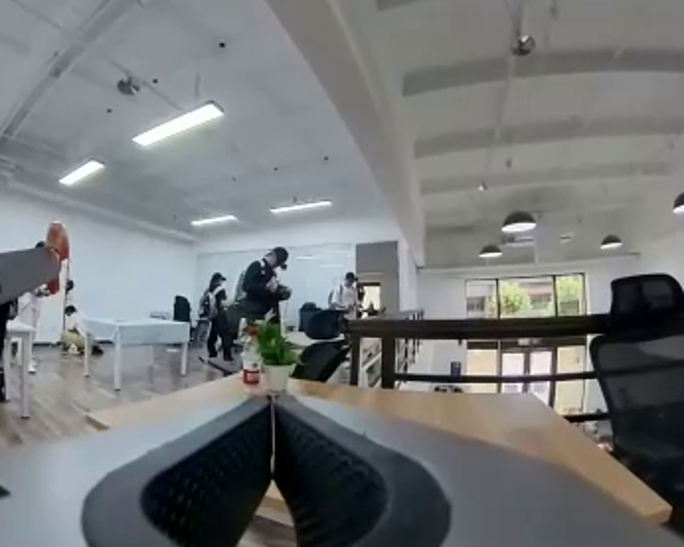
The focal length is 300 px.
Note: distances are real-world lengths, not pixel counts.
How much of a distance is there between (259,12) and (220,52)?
2.185ft

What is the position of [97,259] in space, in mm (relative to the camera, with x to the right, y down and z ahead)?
(-4757, -211, 4635)

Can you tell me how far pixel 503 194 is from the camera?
6.038 metres

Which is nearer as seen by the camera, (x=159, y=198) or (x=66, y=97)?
(x=66, y=97)

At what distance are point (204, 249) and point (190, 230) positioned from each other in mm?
569

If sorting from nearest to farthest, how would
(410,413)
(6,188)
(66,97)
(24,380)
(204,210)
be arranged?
(410,413), (24,380), (66,97), (6,188), (204,210)

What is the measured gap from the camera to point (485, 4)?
7.067 ft

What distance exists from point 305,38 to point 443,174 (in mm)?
5108

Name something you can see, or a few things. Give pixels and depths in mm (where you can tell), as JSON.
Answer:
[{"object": "black office chair", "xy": [661, 362]}, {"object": "shrimp", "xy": [56, 245], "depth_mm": 144}, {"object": "small potted plant", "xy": [267, 346], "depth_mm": 1040}]

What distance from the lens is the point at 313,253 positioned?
246.46 inches

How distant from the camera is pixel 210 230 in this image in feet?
20.861

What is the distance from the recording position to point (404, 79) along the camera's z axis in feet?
10.657

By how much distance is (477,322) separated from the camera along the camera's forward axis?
1214mm

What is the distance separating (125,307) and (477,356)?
27.511ft

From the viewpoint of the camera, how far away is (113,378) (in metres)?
3.017

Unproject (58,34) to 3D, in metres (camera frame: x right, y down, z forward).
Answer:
(-2.510, -2.262, 1.469)

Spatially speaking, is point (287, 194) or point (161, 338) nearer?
point (161, 338)

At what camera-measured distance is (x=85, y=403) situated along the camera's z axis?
2055 millimetres
